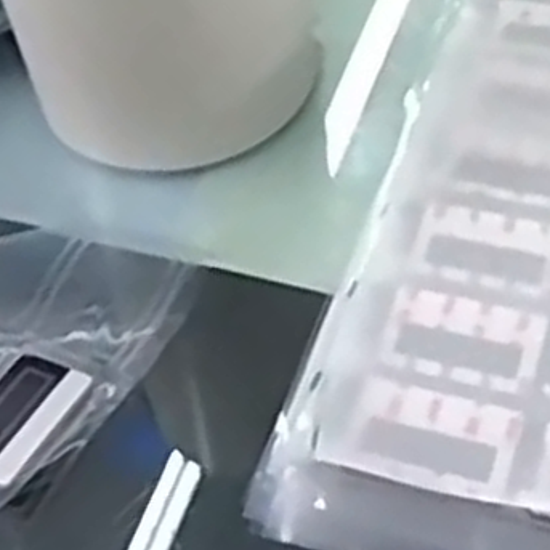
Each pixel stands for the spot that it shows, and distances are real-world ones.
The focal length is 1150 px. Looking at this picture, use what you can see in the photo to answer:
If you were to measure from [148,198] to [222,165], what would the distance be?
36 millimetres

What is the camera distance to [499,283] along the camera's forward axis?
0.399m

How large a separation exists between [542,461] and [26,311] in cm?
22.0

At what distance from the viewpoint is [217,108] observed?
513mm

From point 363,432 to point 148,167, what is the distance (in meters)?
0.196

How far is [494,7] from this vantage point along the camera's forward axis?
0.488 m

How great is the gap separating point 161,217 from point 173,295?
0.151ft

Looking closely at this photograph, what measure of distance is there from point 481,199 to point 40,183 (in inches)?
8.36

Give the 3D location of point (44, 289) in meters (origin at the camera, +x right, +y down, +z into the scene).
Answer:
(-0.092, 0.006, 0.471)

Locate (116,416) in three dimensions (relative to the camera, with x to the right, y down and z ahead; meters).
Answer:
(-0.061, 0.055, 0.449)

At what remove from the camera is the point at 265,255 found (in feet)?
1.586

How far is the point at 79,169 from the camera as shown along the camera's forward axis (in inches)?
20.99

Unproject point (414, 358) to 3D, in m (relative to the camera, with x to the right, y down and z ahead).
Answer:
(0.047, 0.028, 0.382)

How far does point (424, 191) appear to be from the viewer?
43.0 centimetres

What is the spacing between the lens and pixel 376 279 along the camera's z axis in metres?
0.409

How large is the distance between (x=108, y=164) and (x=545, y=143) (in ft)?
0.654

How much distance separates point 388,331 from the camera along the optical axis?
39.1 centimetres

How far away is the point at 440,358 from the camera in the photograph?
0.381 meters
